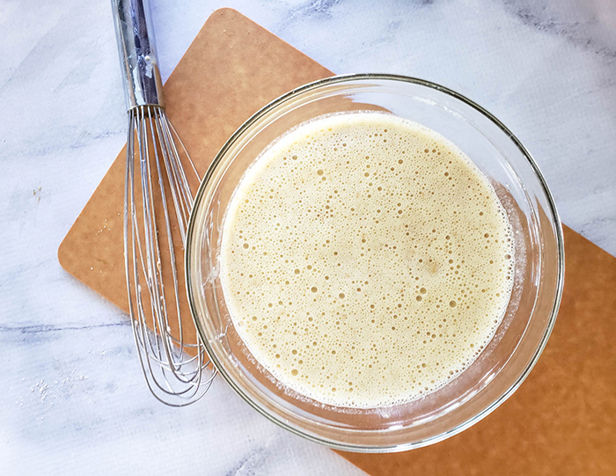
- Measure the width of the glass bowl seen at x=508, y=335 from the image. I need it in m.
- Roughly 0.224 metres
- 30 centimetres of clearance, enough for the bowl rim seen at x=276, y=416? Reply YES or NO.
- YES
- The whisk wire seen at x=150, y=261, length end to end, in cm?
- Roughly 18.8 centimetres
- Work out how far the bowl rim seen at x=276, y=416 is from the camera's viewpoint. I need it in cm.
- Roughly 44.6 centimetres
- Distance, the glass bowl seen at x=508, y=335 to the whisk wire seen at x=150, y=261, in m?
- Roughly 0.222 metres
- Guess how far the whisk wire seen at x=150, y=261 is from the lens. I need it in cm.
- Roughly 48.0 centimetres
